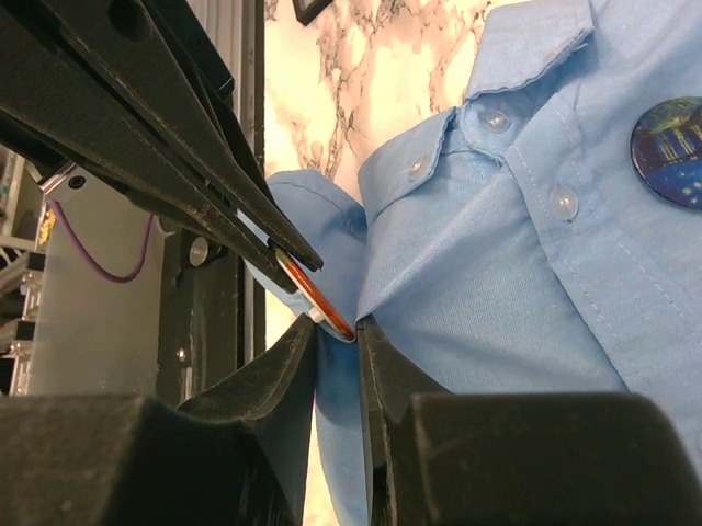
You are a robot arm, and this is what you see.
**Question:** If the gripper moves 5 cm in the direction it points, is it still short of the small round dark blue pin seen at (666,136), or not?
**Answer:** yes

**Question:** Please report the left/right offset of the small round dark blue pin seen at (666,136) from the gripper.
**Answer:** right: 12.8 cm

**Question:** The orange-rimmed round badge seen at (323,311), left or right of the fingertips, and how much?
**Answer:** left: 0.4 cm

